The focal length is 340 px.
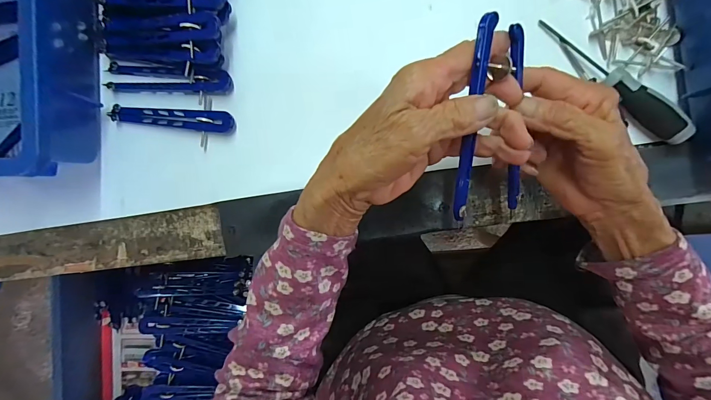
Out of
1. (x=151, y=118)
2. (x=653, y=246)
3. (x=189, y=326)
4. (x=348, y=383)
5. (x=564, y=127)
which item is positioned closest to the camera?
(x=564, y=127)

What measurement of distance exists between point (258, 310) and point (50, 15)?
12.01 inches

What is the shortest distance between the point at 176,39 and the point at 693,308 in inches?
17.22

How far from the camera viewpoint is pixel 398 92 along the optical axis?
17.3 centimetres

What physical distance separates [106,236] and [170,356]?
185mm

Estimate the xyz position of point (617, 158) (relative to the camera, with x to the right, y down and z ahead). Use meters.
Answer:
(0.154, -0.024, 0.197)

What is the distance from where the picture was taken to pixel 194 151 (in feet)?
1.02

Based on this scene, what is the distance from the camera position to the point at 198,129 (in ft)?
1.02

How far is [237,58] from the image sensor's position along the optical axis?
1.035 feet

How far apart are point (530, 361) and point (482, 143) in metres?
0.16

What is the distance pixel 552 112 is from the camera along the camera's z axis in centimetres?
20.6

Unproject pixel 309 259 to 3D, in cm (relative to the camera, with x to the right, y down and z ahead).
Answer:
(-2.8, 3.6, 20.6)

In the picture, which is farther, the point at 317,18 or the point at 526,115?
the point at 317,18

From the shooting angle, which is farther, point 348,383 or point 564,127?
point 348,383

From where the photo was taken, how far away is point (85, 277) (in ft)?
1.44

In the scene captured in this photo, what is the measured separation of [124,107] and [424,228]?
0.988 feet

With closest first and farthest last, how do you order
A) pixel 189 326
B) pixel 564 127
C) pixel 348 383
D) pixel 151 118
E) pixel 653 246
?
1. pixel 564 127
2. pixel 653 246
3. pixel 348 383
4. pixel 151 118
5. pixel 189 326

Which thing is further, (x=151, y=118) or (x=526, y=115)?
(x=151, y=118)

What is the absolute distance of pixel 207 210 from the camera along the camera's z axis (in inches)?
12.47

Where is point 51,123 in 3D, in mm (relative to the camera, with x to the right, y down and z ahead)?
(-234, -59, 259)

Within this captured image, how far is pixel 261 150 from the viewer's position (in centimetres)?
34.0

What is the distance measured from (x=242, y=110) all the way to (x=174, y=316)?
0.28 metres

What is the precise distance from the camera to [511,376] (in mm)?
238
